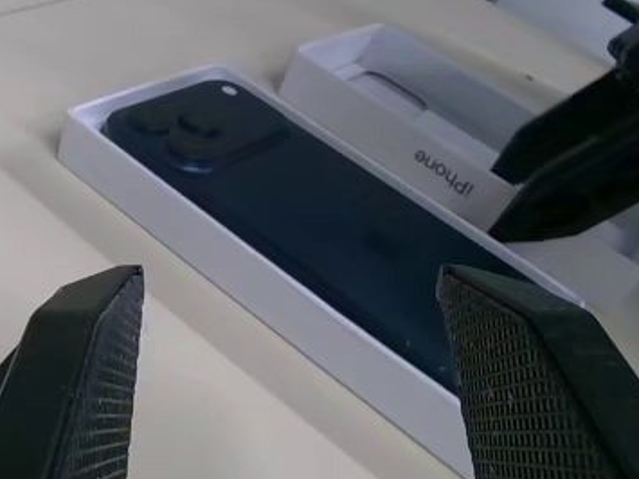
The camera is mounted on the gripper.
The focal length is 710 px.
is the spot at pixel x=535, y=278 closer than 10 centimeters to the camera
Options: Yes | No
No
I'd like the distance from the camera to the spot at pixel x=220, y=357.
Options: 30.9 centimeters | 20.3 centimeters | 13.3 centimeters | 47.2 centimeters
20.3 centimeters
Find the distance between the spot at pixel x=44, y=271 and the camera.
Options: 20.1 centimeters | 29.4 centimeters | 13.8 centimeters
20.1 centimeters
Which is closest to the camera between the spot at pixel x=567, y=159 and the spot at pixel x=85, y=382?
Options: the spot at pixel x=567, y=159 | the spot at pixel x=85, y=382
the spot at pixel x=85, y=382
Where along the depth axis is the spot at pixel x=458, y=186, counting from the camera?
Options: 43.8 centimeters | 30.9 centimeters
30.9 centimeters
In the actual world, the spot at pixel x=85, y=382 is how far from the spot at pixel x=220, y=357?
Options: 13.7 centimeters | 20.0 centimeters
13.7 centimeters
